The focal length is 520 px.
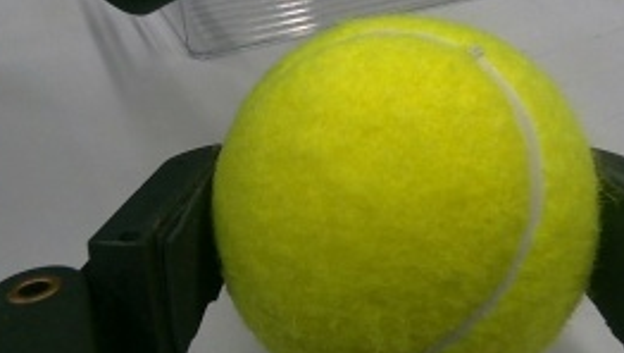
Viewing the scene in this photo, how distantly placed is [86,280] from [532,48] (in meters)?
0.276

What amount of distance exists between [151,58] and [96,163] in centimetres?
8.2

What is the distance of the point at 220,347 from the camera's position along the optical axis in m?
0.149

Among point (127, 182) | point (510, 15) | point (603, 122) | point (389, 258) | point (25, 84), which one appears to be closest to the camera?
point (389, 258)

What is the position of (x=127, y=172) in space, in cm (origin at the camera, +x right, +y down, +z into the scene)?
(-7.0, -0.1, 20.4)

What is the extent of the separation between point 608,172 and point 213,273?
0.066 m

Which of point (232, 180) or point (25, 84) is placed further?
point (25, 84)

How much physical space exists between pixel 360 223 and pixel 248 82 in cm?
20.8

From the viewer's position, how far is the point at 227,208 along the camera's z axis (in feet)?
0.218

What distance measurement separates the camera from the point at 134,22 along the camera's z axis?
0.981 ft

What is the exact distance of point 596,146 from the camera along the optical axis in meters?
0.215

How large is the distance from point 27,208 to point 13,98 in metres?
0.077

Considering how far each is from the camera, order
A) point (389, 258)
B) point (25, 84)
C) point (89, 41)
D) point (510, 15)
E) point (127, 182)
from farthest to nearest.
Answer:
1. point (510, 15)
2. point (89, 41)
3. point (25, 84)
4. point (127, 182)
5. point (389, 258)

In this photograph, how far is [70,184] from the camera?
199mm

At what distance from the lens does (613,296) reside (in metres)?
0.078

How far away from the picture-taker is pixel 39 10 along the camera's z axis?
30.9cm

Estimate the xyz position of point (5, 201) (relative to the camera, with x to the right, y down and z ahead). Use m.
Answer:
(-0.109, 0.009, 0.194)

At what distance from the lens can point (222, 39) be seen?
0.270 metres

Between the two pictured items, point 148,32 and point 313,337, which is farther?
point 148,32

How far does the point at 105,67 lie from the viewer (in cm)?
26.2

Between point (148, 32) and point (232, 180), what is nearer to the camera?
point (232, 180)

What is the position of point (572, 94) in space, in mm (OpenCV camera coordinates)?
(129, -41, 246)

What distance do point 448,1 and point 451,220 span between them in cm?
30.6
